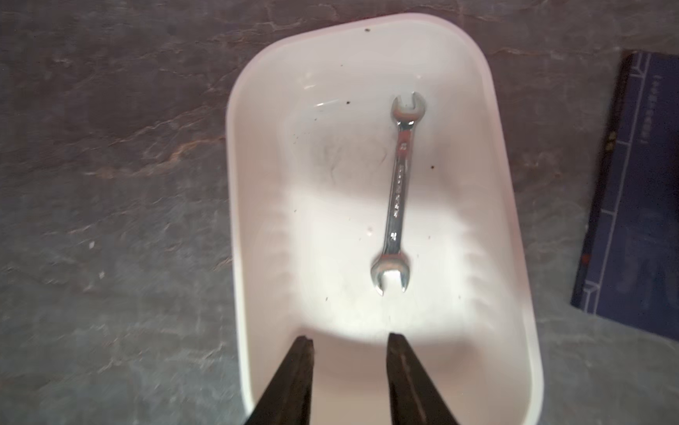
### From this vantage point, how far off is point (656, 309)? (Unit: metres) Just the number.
0.177

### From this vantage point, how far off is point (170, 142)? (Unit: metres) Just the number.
0.255

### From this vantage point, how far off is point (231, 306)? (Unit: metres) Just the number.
0.233

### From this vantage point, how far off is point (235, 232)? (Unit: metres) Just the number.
0.165

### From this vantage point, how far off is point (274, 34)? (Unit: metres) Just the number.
0.246

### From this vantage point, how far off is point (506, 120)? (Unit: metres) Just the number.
0.208

